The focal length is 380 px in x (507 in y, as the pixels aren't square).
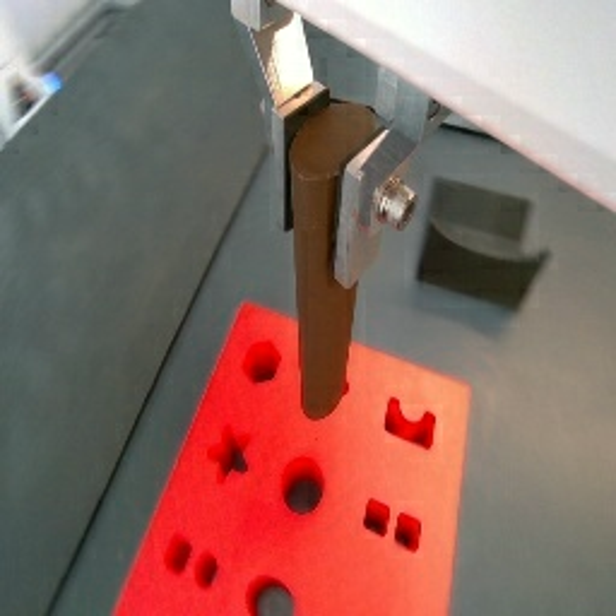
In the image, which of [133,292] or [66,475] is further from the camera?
[133,292]

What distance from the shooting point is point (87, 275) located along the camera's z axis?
370mm

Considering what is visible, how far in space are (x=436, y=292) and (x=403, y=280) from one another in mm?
40

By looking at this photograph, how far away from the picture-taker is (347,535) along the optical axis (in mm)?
292

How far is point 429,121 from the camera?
3.81 inches

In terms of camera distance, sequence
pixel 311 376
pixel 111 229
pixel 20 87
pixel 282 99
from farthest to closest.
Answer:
1. pixel 20 87
2. pixel 111 229
3. pixel 311 376
4. pixel 282 99

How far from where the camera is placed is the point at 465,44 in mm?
70

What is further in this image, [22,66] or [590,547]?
[22,66]

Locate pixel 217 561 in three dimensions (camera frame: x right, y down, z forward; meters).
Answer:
(-0.064, 0.145, 0.288)

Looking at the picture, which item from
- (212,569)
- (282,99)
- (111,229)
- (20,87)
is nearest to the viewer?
(282,99)

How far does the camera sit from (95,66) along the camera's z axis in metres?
0.39

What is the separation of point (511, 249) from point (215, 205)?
1.225 feet

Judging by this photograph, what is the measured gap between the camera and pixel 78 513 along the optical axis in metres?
0.34

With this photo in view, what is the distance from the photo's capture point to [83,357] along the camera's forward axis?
0.36 meters

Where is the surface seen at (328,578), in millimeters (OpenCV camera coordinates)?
(21, 150, 280)

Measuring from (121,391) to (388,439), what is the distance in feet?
0.87

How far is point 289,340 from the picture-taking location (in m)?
0.37

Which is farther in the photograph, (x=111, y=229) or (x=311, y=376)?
(x=111, y=229)

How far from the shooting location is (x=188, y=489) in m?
0.31

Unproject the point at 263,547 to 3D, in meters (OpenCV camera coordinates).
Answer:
(-0.029, 0.138, 0.291)

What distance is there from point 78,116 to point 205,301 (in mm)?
194

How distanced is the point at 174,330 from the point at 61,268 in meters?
0.12

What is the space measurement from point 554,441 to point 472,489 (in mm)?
93
